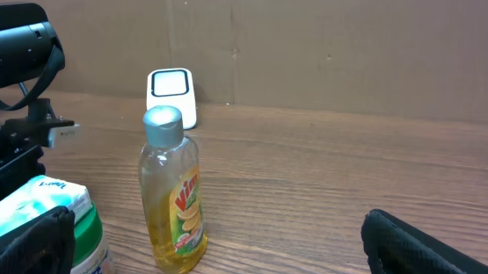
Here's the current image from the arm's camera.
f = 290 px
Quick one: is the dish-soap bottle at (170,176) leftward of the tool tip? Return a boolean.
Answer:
true
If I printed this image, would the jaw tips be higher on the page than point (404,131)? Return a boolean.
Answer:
False.
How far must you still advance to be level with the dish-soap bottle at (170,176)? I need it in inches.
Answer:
Looks like 4.7 inches.
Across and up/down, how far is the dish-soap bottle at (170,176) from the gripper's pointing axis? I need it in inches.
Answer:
It's 1.9 inches left and 2.7 inches down.
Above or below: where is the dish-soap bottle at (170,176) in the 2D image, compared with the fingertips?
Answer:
The dish-soap bottle at (170,176) appears above the fingertips in the 2D image.
